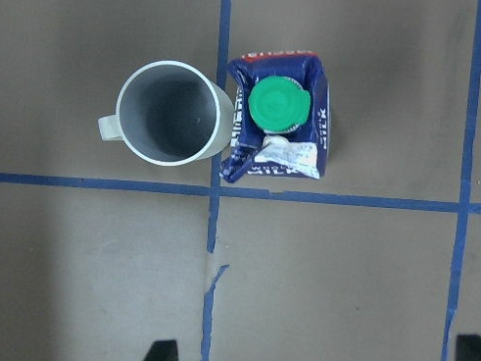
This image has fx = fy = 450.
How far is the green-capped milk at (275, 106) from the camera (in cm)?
27.2
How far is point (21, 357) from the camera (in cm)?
48.7
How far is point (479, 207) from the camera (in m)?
0.440
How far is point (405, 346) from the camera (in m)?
0.457
